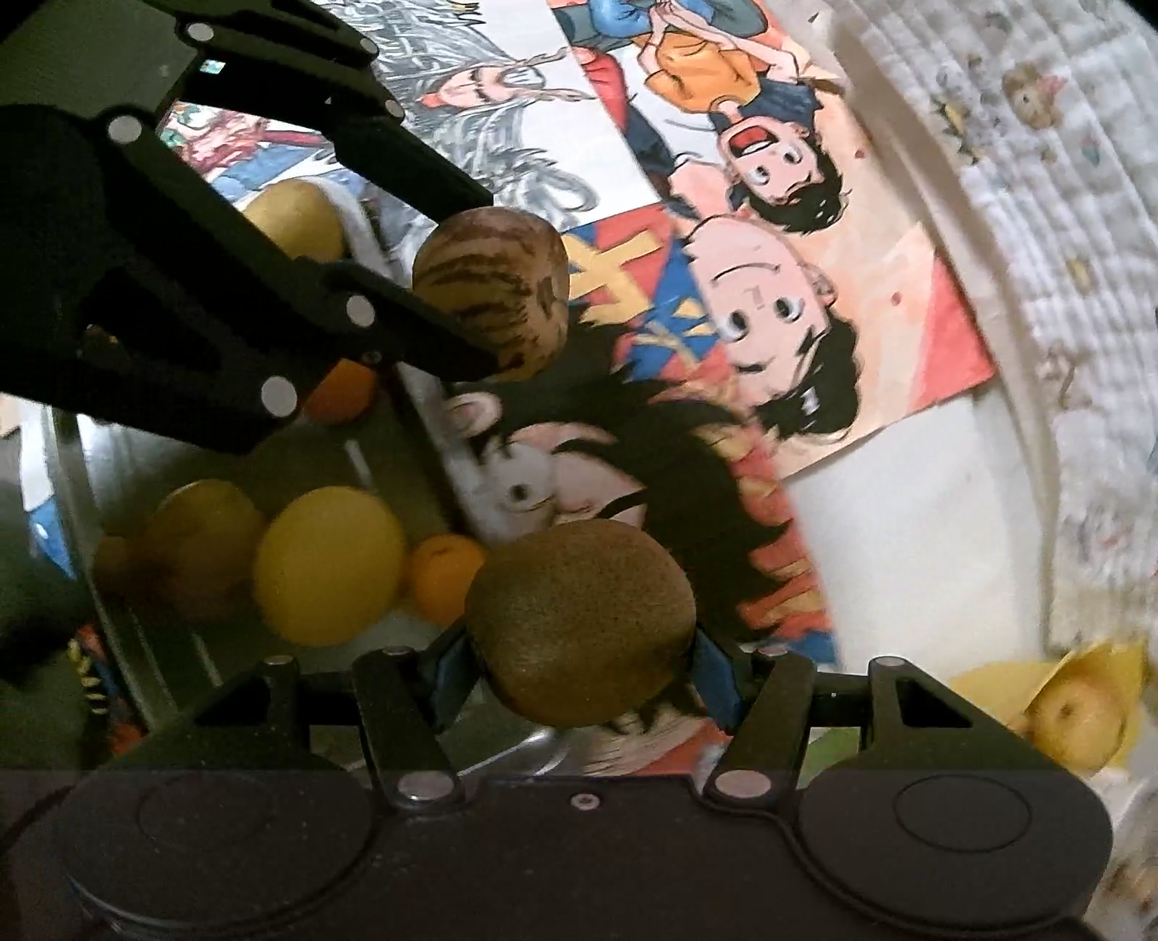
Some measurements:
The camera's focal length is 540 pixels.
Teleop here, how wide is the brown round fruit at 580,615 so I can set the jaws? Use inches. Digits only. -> 2.0
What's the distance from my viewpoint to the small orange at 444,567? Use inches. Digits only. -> 7.4
